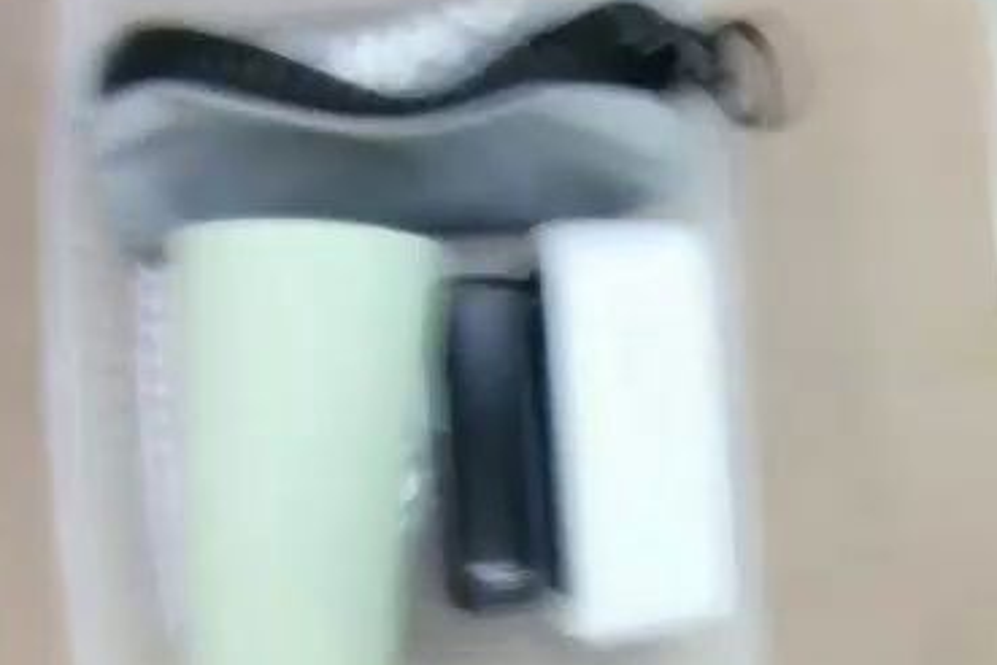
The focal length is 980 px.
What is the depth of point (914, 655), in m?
0.41
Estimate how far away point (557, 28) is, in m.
0.27
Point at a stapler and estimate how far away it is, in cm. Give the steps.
Position in the image: (495, 477)
Endpoints: (482, 277), (504, 609)
Apparent span = sqrt((504 - 482)**2 + (609 - 277)**2) = 333 px
Actual span ~ 11.1 cm
Distance from the camera = focal length * actual span / apparent span = 980 * 11.1 / 333 = 32.7 cm
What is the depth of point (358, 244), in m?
0.28
